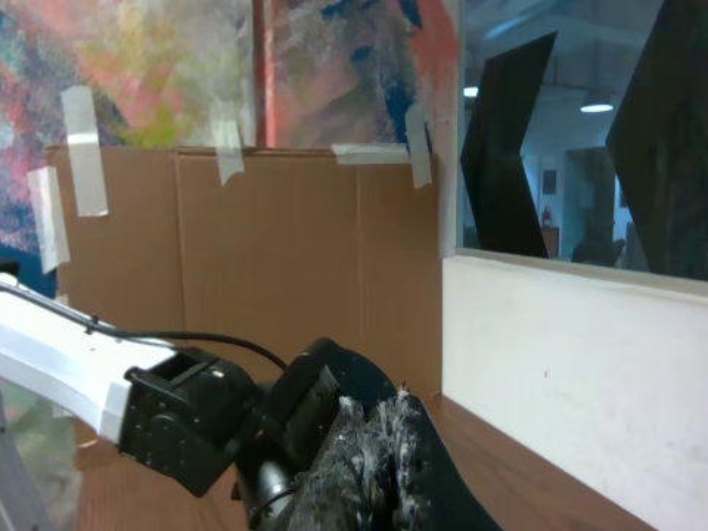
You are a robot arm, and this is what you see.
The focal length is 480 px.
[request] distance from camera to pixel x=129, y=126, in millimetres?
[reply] Somewhere near 859 millimetres.
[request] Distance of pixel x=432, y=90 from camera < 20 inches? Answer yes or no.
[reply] no
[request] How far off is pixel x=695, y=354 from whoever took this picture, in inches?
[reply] Looks like 25.4 inches.
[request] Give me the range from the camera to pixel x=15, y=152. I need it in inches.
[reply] Roughly 31.3 inches from the viewpoint.
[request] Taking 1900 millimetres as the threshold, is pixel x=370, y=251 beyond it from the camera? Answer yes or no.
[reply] no
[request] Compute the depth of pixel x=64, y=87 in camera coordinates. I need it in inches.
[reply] It's about 31.9 inches away.
